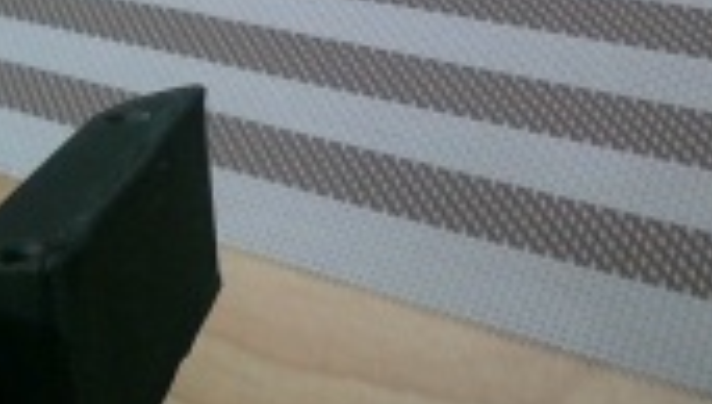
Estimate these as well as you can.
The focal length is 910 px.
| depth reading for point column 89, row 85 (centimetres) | 20.8 |
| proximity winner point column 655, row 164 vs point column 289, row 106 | point column 655, row 164 |
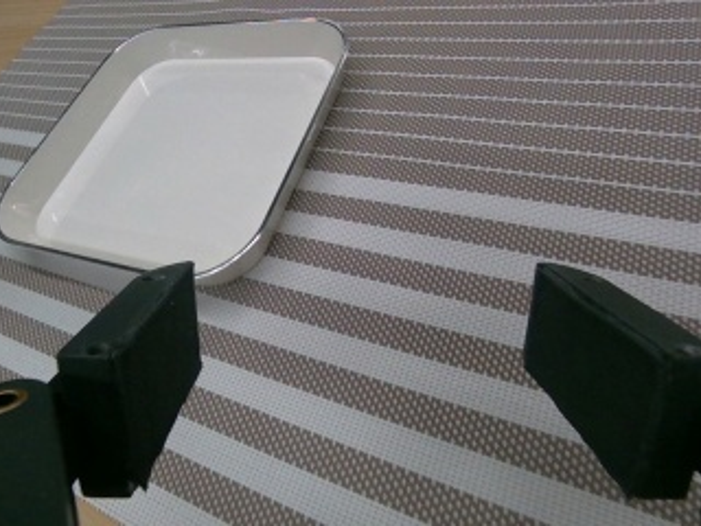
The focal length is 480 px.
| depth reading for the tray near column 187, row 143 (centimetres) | 24.0 |
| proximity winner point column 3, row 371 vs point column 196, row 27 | point column 3, row 371 |
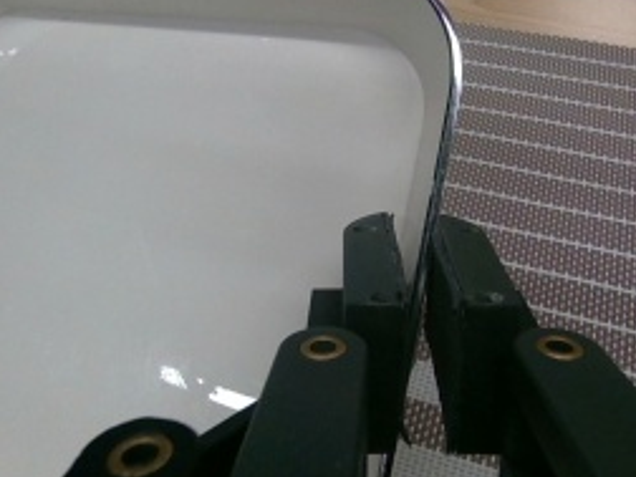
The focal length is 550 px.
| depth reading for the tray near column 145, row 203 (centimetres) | 14.4 |
